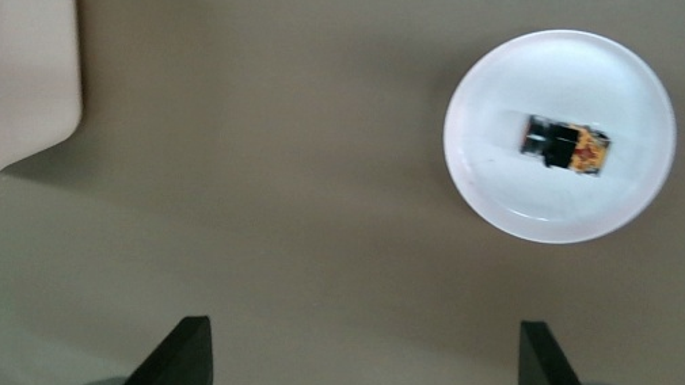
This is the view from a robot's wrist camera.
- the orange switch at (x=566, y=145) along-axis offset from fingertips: 26.5 centimeters.
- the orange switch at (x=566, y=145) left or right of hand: Right.
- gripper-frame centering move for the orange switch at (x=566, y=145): Right by 14.4 centimeters; up by 2.7 centimeters.
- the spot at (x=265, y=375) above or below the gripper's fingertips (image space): Below.
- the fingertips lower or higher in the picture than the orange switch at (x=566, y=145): Lower.
